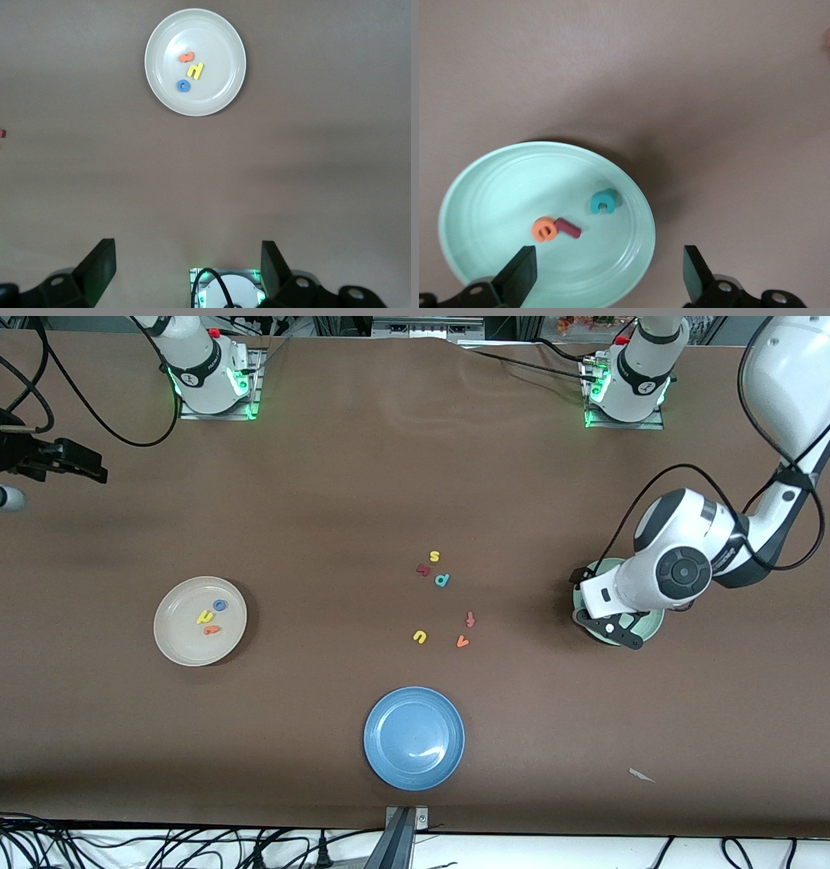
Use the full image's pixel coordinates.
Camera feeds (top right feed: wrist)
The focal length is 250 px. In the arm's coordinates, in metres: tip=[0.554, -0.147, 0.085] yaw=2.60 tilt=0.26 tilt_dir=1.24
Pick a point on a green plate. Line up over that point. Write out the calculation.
Green plate: pixel (496, 186)
Where the gripper would land: (611, 194)
Error right in the picture ≈ -0.107 m
Error up in the picture ≈ 0.011 m
Picture right, in the arm's axes = (cos(yaw), sin(yaw)) = (cos(2.60), sin(2.60)) = (-0.857, 0.516)
Picture up, in the arm's axes = (-sin(yaw), cos(yaw)) = (-0.516, -0.857)
Move = error right × picture right + error up × picture up = -0.107 × (-0.857, 0.516) + 0.011 × (-0.516, -0.857) = (0.086, -0.065) m
New position = tip + move = (0.554, -0.147) + (0.086, -0.065) = (0.640, -0.212) m
Distance to move = √(0.086² + (-0.065)²) = 0.108 m
Lined up before moving (within 0.02 m)? 0.108 ≥ 0.02, so no
